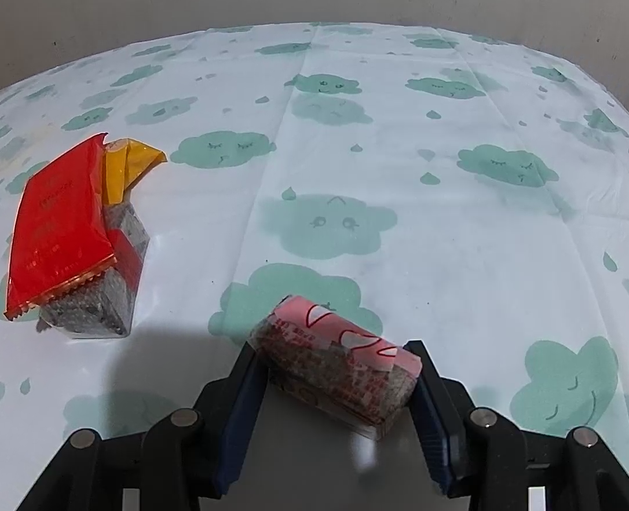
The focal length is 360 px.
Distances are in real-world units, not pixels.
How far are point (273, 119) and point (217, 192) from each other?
3.32 inches

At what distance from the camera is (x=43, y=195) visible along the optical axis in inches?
5.63

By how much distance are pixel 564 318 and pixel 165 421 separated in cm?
15.9

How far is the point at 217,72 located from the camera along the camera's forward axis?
0.319 metres

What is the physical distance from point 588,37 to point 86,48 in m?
1.876

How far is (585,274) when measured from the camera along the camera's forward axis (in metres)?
0.145

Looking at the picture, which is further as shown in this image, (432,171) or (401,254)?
(432,171)

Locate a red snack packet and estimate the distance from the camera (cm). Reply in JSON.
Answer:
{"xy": [55, 226], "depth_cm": 12.5}

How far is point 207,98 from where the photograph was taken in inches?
10.92

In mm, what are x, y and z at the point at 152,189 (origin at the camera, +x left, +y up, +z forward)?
(99, 40, 198)

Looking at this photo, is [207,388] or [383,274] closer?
[207,388]

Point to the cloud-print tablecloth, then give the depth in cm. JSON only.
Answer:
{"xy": [397, 116], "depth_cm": 24.2}

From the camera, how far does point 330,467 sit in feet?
0.336

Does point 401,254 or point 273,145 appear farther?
point 273,145

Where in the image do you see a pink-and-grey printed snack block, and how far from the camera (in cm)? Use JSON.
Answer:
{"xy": [339, 373], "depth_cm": 9.5}

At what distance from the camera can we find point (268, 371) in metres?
0.111

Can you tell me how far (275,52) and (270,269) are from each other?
0.989 feet

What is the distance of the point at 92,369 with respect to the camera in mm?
125

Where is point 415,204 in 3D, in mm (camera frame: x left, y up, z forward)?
(-53, 26, 180)

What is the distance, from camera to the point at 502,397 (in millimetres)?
112
